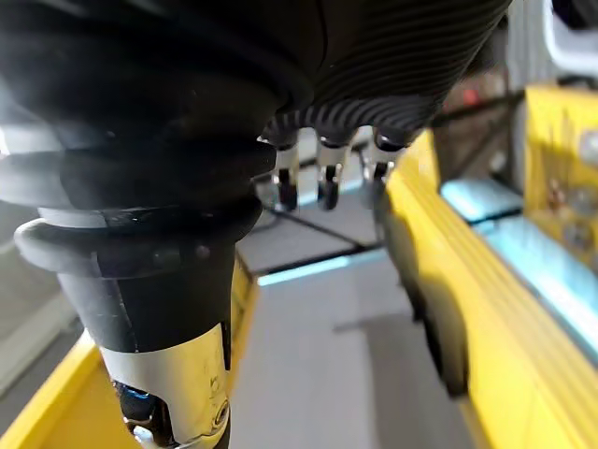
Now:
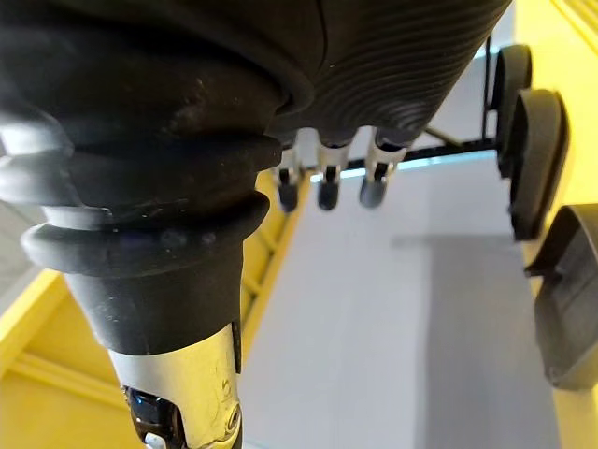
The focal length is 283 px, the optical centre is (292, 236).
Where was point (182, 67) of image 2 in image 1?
on the gripper
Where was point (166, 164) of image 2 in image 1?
on the gripper
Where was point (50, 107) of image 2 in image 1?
on the gripper
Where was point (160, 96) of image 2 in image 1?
on the gripper
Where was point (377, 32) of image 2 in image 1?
on the gripper
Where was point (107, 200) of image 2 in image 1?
on the gripper
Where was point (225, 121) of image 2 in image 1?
on the gripper
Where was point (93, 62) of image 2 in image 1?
on the gripper
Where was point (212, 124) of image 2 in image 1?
on the gripper
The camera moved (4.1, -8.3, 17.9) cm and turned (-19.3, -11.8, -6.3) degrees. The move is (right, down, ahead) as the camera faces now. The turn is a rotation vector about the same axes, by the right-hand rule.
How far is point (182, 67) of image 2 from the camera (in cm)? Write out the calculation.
In image 1: it moves with the camera, so can't triangulate
Depth by eye ≈ 4.7 cm
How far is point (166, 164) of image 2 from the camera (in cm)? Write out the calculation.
In image 1: it moves with the camera, so can't triangulate
Depth by eye ≈ 5.2 cm
